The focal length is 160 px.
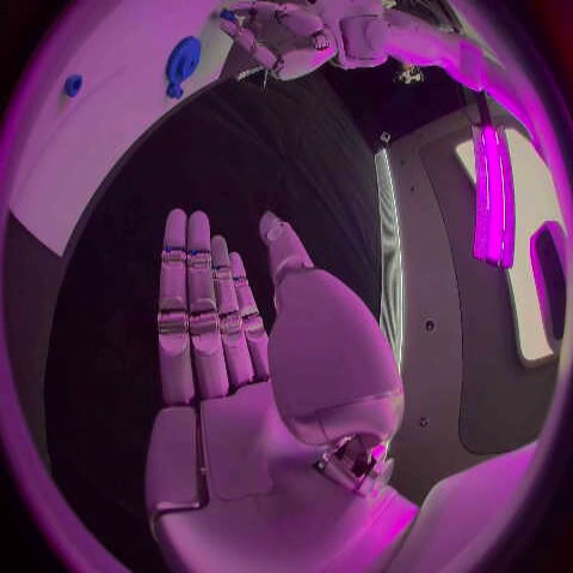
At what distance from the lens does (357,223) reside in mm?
1272

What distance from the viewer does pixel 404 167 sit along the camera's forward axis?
5.120 feet

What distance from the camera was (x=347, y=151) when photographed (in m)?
1.320

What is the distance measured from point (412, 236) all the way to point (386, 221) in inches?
14.64

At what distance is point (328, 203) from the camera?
3.307 feet

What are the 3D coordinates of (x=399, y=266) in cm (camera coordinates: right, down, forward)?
(132.4, -17.1, 153.9)

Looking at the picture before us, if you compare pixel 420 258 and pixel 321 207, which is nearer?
pixel 321 207

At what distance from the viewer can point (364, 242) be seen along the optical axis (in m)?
1.314

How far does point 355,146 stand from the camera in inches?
57.65

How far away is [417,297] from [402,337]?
36.4 cm

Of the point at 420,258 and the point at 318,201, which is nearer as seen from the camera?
the point at 318,201

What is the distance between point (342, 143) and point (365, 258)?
919mm

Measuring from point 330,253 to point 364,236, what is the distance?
1.937 feet

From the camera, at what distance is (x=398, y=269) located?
154.5 cm

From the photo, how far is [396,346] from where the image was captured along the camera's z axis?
4.573 ft

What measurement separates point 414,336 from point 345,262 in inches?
41.66

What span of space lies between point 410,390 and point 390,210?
1695 mm

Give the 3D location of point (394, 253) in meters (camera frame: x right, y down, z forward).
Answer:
(1.294, -0.297, 1.584)

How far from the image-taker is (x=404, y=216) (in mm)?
1548

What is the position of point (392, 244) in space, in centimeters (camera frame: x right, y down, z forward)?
(128.2, -39.1, 160.5)
